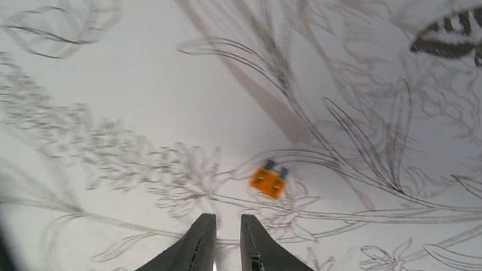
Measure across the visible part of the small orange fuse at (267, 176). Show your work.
Real span: about 1.8 cm
Opposite edges: (257, 170), (284, 186)
Span in the image = sqrt((284 - 257)^2 + (186 - 170)^2) = 31 px
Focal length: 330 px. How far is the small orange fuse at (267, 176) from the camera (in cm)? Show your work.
Distance from the camera = focal length * real span / span in the image = 330 * 1.8 / 31 = 19.2 cm
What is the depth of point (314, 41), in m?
0.17
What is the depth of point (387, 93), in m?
0.18
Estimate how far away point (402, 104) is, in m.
0.18
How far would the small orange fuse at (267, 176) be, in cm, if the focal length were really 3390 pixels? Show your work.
Distance from the camera = focal length * real span / span in the image = 3390 * 1.8 / 31 = 196.8 cm
